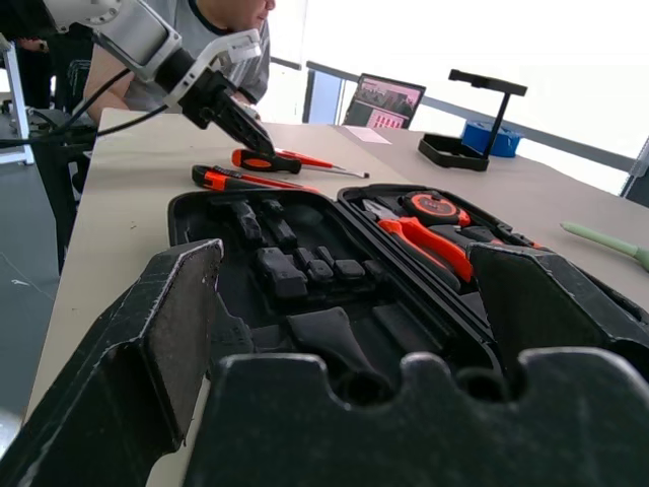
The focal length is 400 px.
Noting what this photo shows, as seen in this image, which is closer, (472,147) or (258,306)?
(258,306)

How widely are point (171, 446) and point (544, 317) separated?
0.069m

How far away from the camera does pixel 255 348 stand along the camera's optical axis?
0.657 ft

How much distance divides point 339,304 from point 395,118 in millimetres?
896

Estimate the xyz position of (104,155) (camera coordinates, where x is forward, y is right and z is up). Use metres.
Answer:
(0.438, -0.236, 0.095)

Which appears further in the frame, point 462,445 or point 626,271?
point 626,271

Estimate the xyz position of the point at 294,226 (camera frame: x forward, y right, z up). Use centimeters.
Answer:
(34.0, -2.1, 1.3)

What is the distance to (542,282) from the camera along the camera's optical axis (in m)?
0.071

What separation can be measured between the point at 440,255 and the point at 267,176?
0.231 metres

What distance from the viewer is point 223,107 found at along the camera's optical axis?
1.325 feet

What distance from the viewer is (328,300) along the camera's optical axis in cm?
25.5

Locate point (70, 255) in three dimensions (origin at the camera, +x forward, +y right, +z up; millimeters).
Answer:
(277, -174, -9)

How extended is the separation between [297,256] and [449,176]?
0.412 meters

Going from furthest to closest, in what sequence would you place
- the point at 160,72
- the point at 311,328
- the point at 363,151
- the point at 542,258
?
1. the point at 363,151
2. the point at 160,72
3. the point at 311,328
4. the point at 542,258

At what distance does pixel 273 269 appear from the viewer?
0.257 meters

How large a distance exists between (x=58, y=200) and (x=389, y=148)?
0.739 meters

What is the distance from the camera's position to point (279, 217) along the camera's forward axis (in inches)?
13.40

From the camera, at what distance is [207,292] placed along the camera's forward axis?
0.294 feet

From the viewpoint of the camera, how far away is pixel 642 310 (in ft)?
0.859

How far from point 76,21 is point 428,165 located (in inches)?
19.70

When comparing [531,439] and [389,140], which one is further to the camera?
[389,140]

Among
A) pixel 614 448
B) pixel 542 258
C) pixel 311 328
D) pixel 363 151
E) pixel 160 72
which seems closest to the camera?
pixel 614 448

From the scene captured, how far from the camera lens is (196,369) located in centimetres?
7.9
